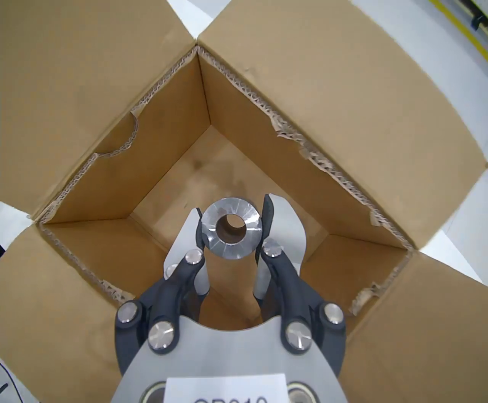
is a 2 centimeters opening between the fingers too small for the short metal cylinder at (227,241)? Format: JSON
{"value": true}
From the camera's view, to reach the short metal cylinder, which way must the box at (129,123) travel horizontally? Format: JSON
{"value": "right"}
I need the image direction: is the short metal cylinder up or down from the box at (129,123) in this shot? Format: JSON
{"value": "down"}
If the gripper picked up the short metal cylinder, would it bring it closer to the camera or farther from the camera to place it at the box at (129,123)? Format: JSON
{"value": "farther"}
